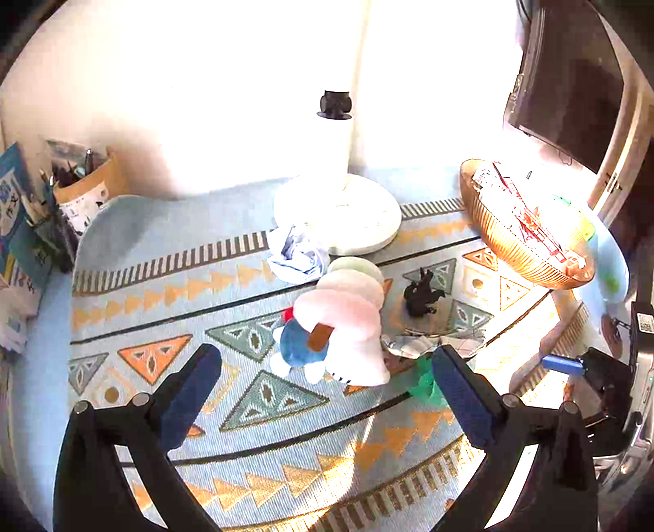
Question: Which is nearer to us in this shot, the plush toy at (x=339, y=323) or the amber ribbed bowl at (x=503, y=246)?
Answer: The plush toy

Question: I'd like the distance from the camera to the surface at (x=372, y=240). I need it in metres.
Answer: About 0.262 metres

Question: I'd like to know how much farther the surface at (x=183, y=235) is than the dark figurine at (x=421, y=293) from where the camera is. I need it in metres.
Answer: About 0.046 metres

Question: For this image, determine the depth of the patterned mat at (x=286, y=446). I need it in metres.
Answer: About 0.147 metres

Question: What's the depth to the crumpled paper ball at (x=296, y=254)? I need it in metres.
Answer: About 0.216 metres

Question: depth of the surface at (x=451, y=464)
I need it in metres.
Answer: About 0.136 metres

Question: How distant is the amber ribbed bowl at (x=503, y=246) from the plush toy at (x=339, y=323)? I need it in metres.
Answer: About 0.223 metres

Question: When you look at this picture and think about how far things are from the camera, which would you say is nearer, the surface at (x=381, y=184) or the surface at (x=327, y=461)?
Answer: The surface at (x=327, y=461)

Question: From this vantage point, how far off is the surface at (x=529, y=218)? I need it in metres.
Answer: About 0.237 metres

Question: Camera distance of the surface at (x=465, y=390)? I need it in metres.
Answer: About 0.071 metres

